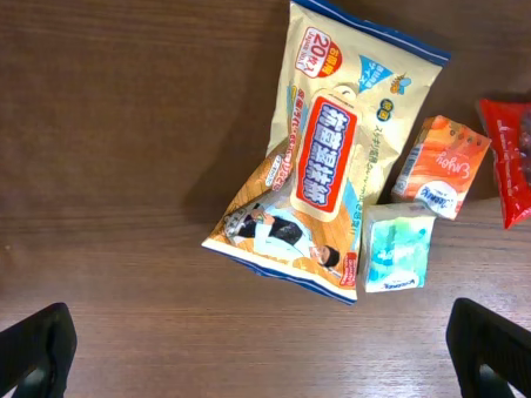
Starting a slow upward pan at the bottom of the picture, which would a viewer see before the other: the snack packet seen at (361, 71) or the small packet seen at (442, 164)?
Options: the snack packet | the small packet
the small packet
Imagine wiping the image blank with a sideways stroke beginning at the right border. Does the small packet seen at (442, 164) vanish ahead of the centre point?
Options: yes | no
yes
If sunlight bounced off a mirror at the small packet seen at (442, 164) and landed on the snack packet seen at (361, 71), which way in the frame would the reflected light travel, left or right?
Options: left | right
left
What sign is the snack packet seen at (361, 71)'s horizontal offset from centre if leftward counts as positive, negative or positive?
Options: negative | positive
negative
